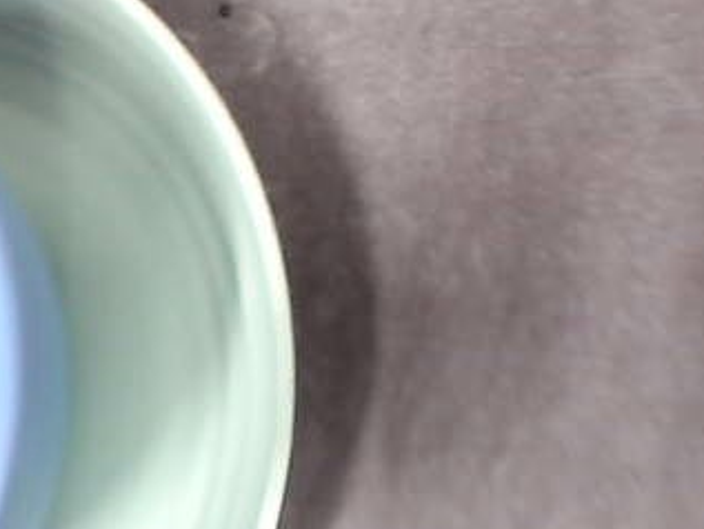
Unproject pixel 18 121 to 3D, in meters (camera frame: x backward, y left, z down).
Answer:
(-0.228, 0.076, -0.033)

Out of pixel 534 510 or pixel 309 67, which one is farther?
pixel 309 67

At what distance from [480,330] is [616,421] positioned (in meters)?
0.03

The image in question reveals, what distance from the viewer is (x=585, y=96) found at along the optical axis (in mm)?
204

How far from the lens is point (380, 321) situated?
20.2 centimetres

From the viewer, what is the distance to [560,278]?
197 mm

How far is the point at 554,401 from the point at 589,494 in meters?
0.02

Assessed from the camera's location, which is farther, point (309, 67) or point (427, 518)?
point (309, 67)

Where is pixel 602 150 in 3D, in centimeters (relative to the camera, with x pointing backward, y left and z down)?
(-20.1, -4.8, -2.1)

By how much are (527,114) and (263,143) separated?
54 millimetres

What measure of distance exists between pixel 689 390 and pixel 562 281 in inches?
1.19

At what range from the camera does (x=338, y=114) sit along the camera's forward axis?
213 millimetres

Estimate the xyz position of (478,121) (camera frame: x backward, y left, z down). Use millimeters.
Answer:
(-207, -25, -28)

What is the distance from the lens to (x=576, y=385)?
7.59 inches

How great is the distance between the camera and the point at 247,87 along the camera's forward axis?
0.22 m

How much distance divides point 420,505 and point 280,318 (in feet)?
0.15

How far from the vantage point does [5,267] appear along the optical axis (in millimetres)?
170

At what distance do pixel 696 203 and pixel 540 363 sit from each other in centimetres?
4.1

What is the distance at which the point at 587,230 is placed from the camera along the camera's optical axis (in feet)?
0.65

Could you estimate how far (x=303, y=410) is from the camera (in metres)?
0.20
